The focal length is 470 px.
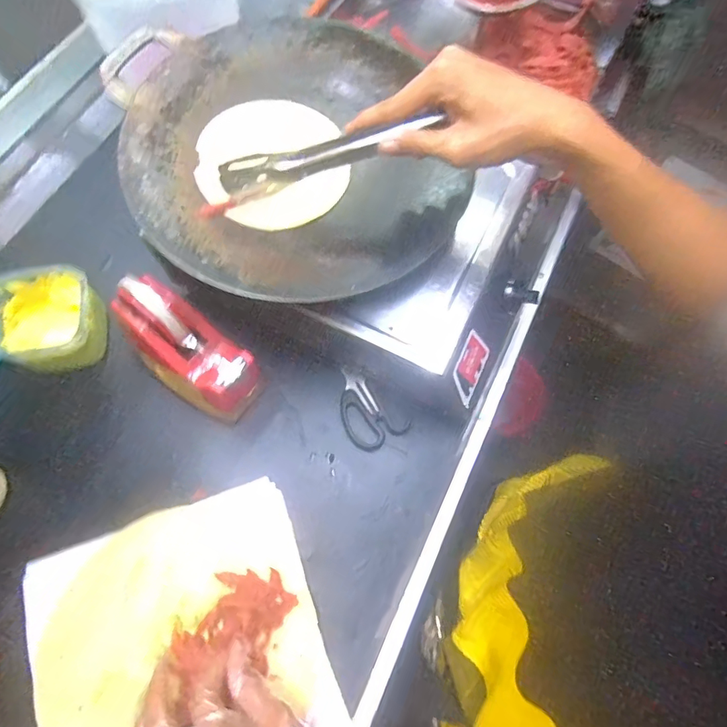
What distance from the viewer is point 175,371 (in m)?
0.49

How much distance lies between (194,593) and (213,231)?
349 mm

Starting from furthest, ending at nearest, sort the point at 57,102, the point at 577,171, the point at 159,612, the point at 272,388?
the point at 57,102, the point at 272,388, the point at 159,612, the point at 577,171

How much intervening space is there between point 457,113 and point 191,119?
11.07 inches

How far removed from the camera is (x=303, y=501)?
0.51 metres

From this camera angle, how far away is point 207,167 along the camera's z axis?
46.3 cm

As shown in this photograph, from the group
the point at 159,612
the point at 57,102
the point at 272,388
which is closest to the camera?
the point at 159,612

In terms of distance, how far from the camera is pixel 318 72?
1.722 feet

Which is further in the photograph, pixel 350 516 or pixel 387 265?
pixel 350 516

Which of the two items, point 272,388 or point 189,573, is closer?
point 189,573

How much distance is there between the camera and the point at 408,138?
1.272 feet

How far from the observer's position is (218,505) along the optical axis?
50.0 centimetres

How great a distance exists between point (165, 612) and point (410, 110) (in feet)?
1.64

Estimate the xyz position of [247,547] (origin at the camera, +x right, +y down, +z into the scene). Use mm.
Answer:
(-120, 190, 486)

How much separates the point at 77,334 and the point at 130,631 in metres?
0.30

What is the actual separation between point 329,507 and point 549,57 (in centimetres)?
63.9

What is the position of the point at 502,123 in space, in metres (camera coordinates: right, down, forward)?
(0.105, -0.181, 0.355)

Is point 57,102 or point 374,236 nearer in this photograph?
point 374,236

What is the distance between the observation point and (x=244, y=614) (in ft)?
1.49

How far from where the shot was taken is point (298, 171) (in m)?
0.42

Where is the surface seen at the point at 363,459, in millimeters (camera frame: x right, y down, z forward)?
(0, 107, 526)

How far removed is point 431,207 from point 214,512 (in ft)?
1.26

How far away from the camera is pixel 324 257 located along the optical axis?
0.45 m
